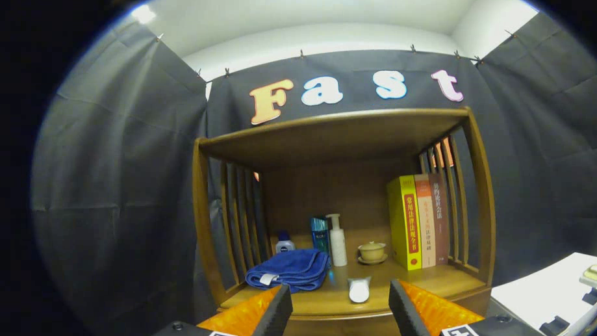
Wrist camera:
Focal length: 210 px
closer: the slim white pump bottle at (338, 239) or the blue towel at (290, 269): the blue towel
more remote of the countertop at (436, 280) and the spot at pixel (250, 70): the spot at pixel (250, 70)
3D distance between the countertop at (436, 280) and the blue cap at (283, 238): 18.7 inches
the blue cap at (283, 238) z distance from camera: 25.5 inches
